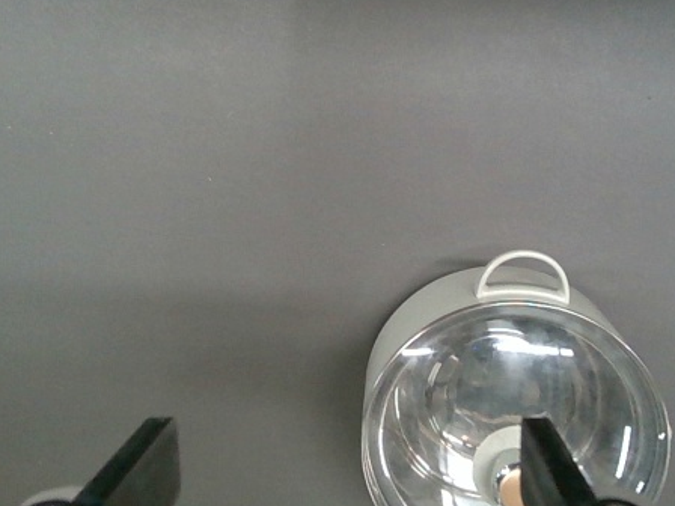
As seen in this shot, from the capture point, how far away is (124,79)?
0.568 metres

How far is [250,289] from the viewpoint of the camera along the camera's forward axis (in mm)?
593

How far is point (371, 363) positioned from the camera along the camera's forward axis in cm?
53.4

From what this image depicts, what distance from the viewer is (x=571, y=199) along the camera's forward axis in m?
0.540

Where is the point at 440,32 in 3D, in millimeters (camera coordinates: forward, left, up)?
(526, -95, 204)

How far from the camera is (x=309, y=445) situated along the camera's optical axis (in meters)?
0.618

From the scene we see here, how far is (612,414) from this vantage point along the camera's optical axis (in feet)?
1.640

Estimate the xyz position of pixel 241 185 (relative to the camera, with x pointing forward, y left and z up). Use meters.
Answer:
(0.574, 0.093, 0.066)

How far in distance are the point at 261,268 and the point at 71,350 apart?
0.222 m

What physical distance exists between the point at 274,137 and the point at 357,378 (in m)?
0.254

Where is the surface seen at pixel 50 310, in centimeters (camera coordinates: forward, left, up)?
(62.2, 29.6, -6.0)

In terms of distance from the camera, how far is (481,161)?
544 mm

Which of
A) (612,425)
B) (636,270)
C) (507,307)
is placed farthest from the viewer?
(636,270)

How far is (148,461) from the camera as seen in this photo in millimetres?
138

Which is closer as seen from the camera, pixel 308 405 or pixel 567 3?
pixel 567 3

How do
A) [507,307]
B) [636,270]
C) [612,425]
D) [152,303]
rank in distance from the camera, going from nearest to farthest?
[507,307] < [612,425] < [636,270] < [152,303]

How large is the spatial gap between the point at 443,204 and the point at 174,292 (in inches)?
11.21

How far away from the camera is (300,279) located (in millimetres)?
585

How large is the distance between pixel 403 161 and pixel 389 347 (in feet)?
0.583

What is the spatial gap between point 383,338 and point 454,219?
5.26 inches

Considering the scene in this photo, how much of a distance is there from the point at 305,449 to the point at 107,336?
0.236 meters

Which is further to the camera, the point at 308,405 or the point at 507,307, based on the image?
the point at 308,405

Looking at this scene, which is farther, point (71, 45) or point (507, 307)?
point (71, 45)
